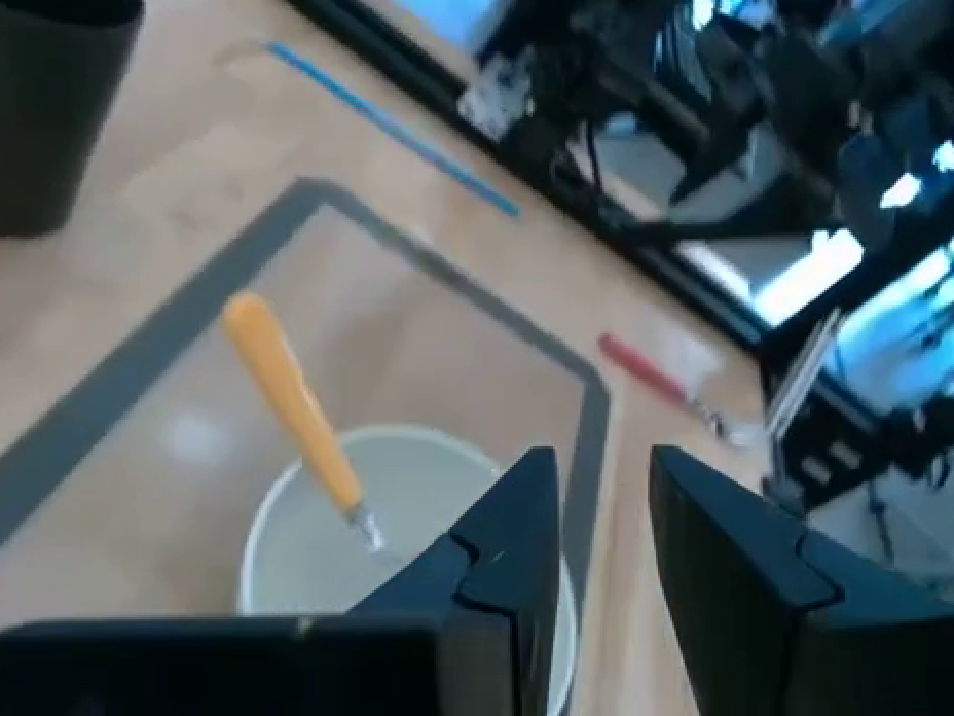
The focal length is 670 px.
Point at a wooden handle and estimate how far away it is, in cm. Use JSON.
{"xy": [251, 326], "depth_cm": 24.2}
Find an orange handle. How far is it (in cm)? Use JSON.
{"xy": [617, 348], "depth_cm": 60.3}
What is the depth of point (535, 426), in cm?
47.9
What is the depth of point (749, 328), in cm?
78.1
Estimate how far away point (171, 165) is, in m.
0.42
